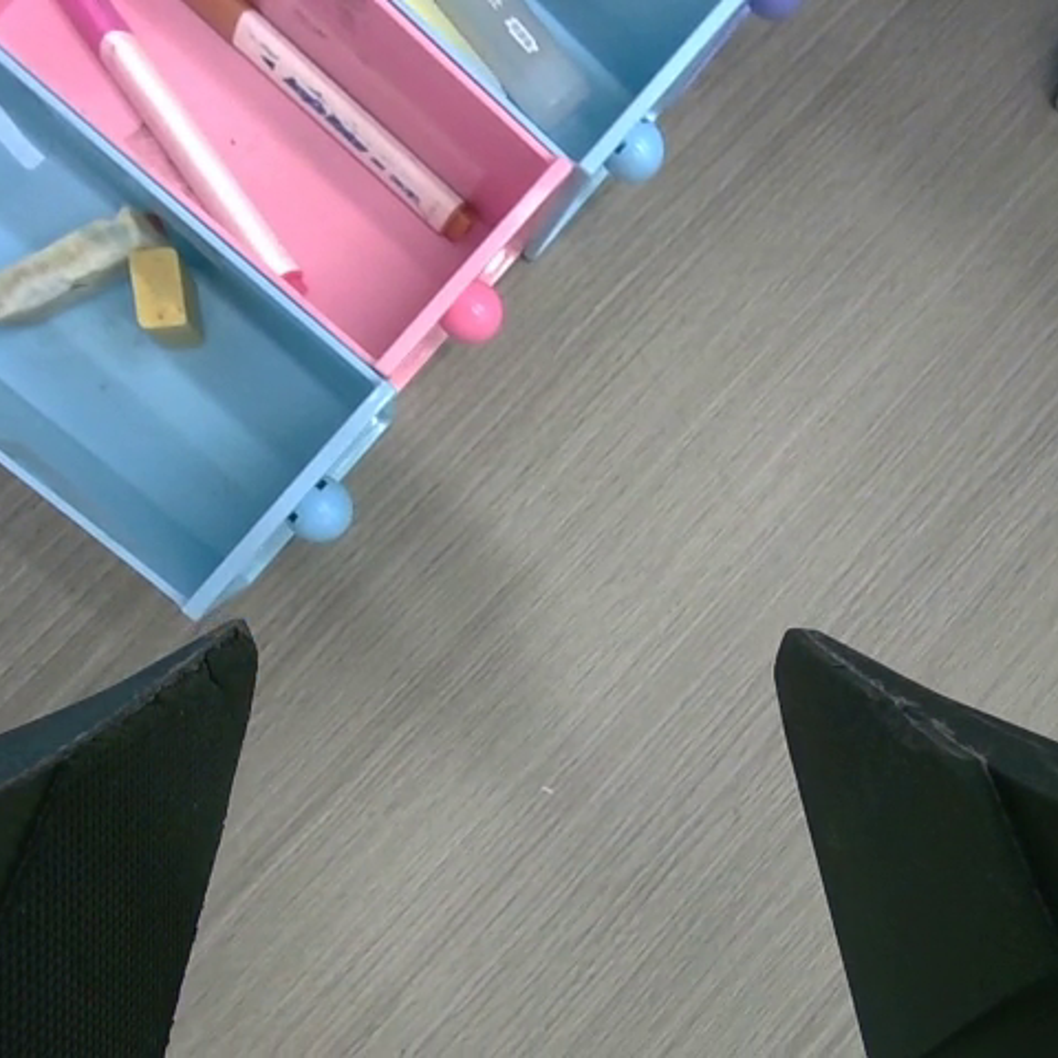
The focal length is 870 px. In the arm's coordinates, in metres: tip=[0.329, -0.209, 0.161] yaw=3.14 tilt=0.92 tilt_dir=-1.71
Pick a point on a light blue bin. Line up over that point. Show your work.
Light blue bin: pixel (201, 457)
Where the gripper would land: (453, 601)
Offset right in the image ≈ -0.080 m
Offset up in the image ≈ 0.046 m
Image right, in the arm's axes = (cos(yaw), sin(yaw)) = (cos(3.14), sin(3.14)) = (-1.000, 0.002)
Image up, in the arm's axes = (-sin(yaw), cos(yaw)) = (-0.002, -1.000)
Move = offset right × image right + offset up × image up = -0.080 × (-1.000, 0.002) + 0.046 × (-0.002, -1.000) = (0.080, -0.046) m
New position = tip + move = (0.329, -0.209) + (0.080, -0.046) = (0.409, -0.255) m
Length of the move = √(0.080² + (-0.046)²) = 0.092 m
Lined up before the move (within 0.02 m)? 0.092 ≥ 0.02, so no
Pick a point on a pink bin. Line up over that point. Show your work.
Pink bin: pixel (393, 287)
Where the gripper would land: (453, 601)
Offset right in the image ≈ -0.021 m
Offset up in the image ≈ 0.103 m
Image right, in the arm's axes = (cos(yaw), sin(yaw)) = (cos(3.14), sin(3.14)) = (-1.000, 0.002)
Image up, in the arm's axes = (-sin(yaw), cos(yaw)) = (-0.002, -1.000)
Move = offset right × image right + offset up × image up = -0.021 × (-1.000, 0.002) + 0.103 × (-0.002, -1.000) = (0.021, -0.103) m
New position = tip + move = (0.329, -0.209) + (0.021, -0.103) = (0.350, -0.312) m
Length of the move = √(0.021² + (-0.103)²) = 0.105 m
Lined up before the move (within 0.02 m)? 0.105 ≥ 0.02, so no
